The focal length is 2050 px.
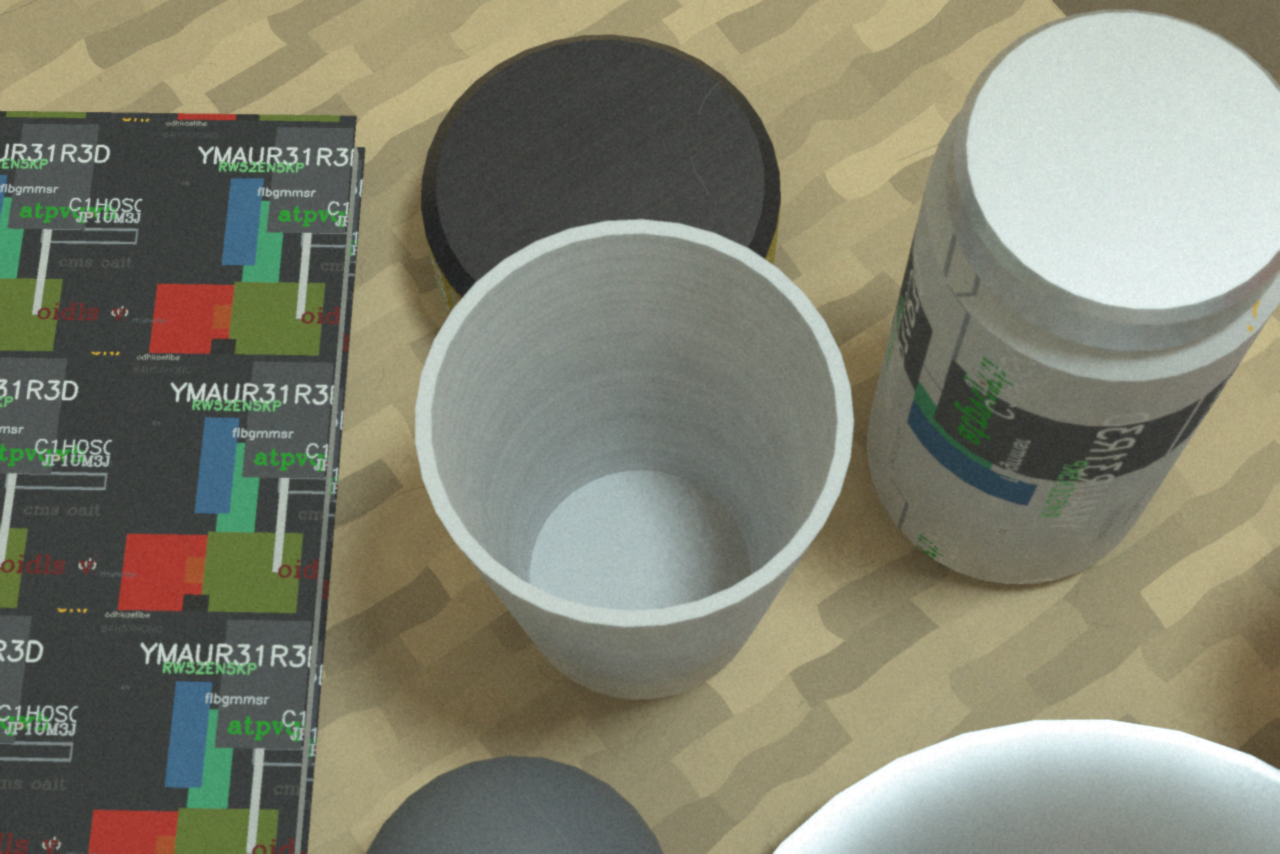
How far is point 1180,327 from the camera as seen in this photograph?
347 millimetres

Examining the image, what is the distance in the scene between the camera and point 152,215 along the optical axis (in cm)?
49.8

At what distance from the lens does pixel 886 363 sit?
44.2 cm

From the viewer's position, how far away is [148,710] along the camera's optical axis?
452mm

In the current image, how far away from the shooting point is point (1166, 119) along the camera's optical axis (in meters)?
0.36

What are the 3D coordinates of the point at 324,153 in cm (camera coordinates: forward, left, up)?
(50.4, 7.8, 6.7)

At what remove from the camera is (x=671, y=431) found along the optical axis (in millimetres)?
467

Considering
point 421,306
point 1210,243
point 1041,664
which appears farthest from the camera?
point 421,306

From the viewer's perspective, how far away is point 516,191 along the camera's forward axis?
478mm

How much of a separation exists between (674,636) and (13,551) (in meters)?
0.17

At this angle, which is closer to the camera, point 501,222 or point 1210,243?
point 1210,243

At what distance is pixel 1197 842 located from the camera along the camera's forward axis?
443 mm

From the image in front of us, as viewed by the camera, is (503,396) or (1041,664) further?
(1041,664)

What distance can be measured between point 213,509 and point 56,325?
0.06 metres

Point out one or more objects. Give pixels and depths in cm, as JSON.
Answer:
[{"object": "cup", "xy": [635, 446], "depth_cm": 47.5}]

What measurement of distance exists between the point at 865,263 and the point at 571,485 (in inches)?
3.73

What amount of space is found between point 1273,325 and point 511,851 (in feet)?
0.77

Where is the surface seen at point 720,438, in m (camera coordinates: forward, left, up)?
(0.458, -0.018, -0.003)
